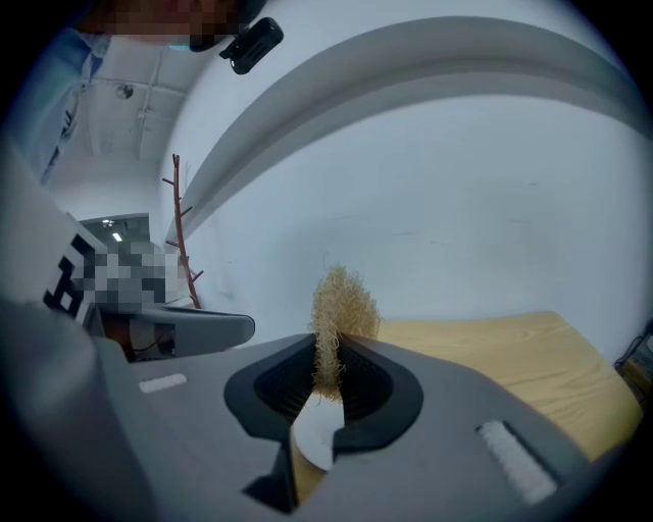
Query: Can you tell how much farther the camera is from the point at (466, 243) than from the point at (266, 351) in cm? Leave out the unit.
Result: 21.0
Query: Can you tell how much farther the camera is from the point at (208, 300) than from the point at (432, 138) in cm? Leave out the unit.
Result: 91.4
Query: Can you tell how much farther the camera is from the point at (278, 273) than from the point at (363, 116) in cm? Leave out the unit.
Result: 27.4
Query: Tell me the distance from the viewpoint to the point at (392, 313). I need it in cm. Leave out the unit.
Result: 39.8
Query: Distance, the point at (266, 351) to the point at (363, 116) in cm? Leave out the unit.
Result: 52.0
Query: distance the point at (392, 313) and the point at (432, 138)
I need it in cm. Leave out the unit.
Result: 46.0
